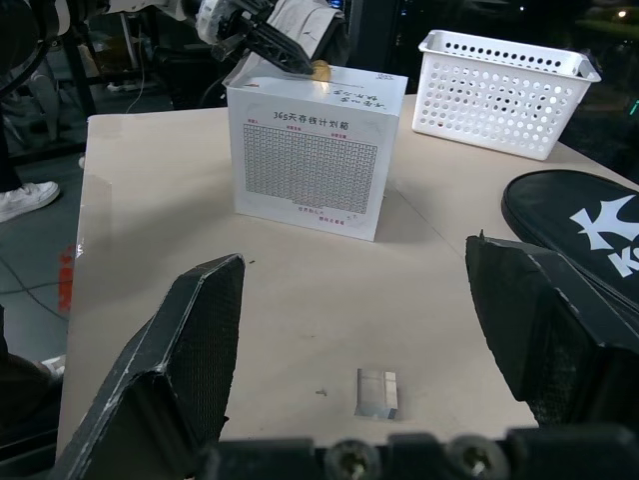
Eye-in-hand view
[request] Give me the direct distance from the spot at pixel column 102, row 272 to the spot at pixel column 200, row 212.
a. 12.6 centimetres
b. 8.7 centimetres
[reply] a
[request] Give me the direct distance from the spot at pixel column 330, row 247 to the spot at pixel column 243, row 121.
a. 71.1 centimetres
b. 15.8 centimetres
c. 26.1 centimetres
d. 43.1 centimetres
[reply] b
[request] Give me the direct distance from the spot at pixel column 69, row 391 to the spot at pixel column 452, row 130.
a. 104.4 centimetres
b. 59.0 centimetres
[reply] b
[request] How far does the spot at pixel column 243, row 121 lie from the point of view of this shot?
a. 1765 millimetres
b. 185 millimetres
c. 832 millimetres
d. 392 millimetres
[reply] d
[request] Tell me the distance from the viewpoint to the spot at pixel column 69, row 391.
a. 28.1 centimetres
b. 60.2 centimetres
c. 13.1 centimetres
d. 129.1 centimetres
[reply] a
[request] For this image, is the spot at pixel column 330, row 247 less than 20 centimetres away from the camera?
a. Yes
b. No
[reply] b
